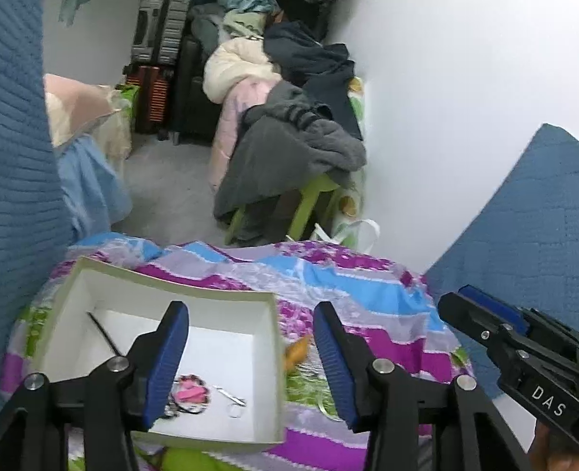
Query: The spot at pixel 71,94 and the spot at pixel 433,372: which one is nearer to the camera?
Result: The spot at pixel 71,94.
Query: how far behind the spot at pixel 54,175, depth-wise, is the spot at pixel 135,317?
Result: 7.2 cm.
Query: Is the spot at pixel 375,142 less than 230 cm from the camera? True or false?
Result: True.
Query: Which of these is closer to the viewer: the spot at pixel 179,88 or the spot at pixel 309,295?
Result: The spot at pixel 309,295.
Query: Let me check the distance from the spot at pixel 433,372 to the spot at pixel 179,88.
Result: 155.9 cm.
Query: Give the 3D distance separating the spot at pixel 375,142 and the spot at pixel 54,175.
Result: 97.6 cm.
